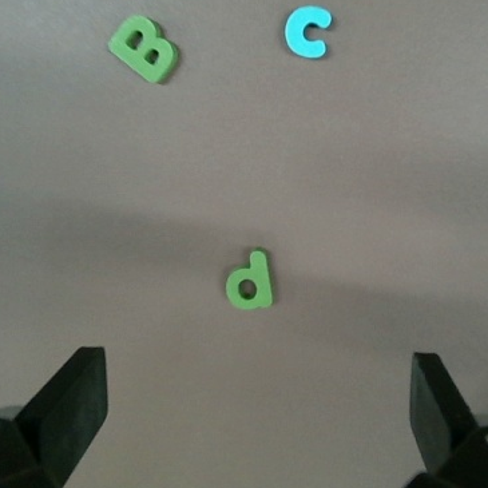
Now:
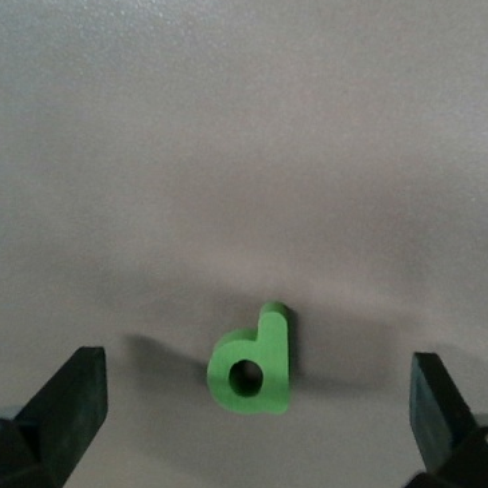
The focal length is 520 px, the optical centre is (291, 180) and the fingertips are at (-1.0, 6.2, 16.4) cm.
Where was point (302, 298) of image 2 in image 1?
[272, 242]
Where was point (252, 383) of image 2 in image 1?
[250, 291]
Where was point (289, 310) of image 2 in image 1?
[266, 251]
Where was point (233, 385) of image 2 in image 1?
[240, 293]
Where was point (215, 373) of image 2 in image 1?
[230, 288]
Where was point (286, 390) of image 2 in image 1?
[270, 292]
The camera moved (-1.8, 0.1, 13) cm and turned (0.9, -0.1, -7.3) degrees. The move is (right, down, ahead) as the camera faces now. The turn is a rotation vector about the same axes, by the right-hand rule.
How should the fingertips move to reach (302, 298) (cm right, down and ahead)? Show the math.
In image 1: (272, 242)
Lens distortion: small
Without the rotation = (272, 242) rotated by (-0.9, 0.1, 7.3) degrees = (265, 247)
Disparity in y = 247 - 298 = -51 px
Pixels from centre = 247 - 180 = 67 px
Depth = (focal length × move down - pixels from centre × move ahead) / disparity = (520 × 0.1 - 67 × 13) / (-51) = (52 - 871) / (-51) = -819 / (-51) = 16.1 cm
Right of the camera = (x - centre x) × depth / focal length = (302 - 291) × 16.1 / 520 = 0.3 cm
Down from the camera = (y - centre y) × depth / focal length = (298 - 180) × 16.1 / 520 = 3.7 cm
From the fingertips = (right, down, depth) - fingertips = (0.3, 3.7, 16.1) - (-1.0, 6.2, 16.4) = (1.3, -2.5, -0.3) cm
Would closing now pinch that exact spot? no
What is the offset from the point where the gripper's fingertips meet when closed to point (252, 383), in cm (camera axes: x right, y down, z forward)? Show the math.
In image 1: (250, 291)
Lens distortion: small
Without the rotation = (250, 291) rotated by (-0.9, 0.1, 7.3) degrees = (236, 293)
Disparity in y = 293 - 383 = -90 px
Pixels from centre = 293 - 180 = 113 px
Depth = (focal length × move down - pixels from centre × move ahead) / disparity = (520 × 0.1 - 113 × 13) / (-90) = (52 - 1469) / (-90) = -1417 / (-90) = 15.7 cm
Right of the camera = (x - centre x) × depth / focal length = (252 - 291) × 15.7 / 520 = -1.2 cm
Down from the camera = (y - centre y) × depth / focal length = (383 - 180) × 15.7 / 520 = 6.1 cm
From the fingertips = (right, down, depth) - fingertips = (-1.2, 6.1, 15.7) - (-1.0, 6.2, 16.4) = (-0.2, -0.1, -0.7) cm
Would closing now pinch that exact spot? yes
